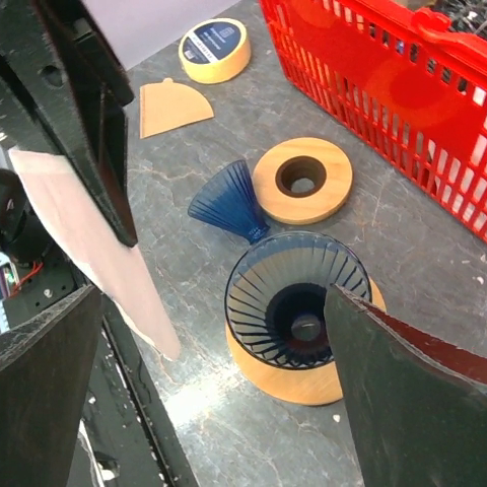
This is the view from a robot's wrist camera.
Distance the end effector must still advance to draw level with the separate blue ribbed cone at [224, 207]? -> Looks like 0.269 metres.
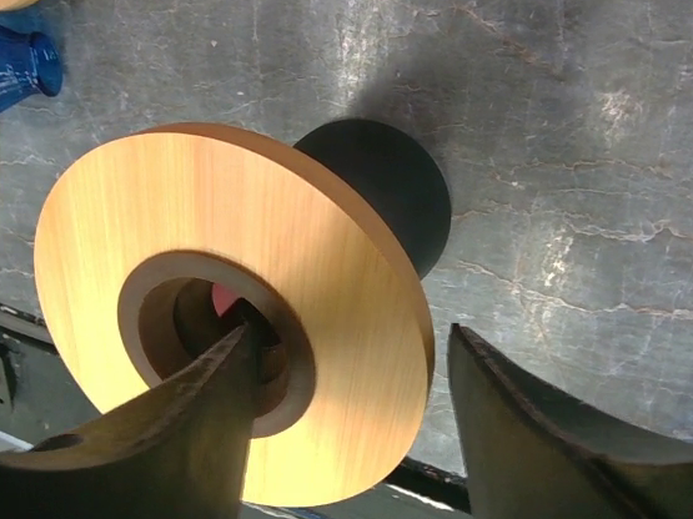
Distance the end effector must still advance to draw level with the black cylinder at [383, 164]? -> Looks like 0.101 metres.
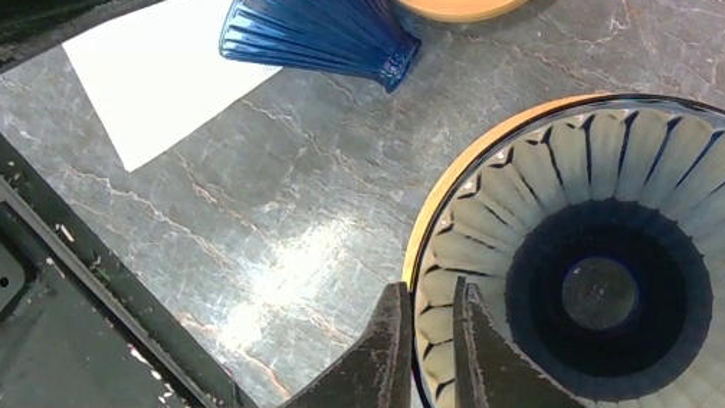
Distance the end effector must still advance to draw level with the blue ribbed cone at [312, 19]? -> Looks like 0.177 metres.
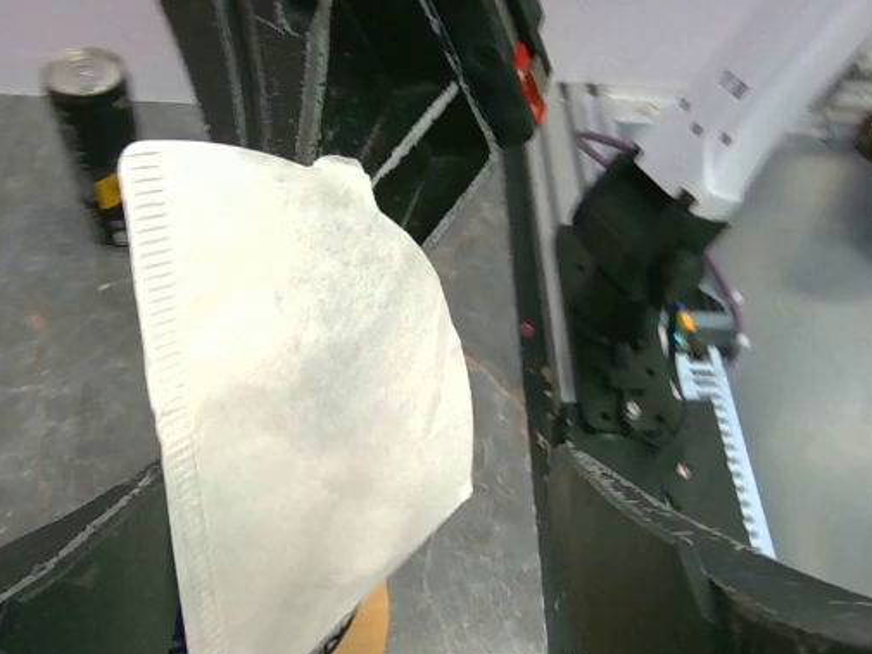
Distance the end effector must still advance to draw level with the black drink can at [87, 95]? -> Looks like 0.371 metres.
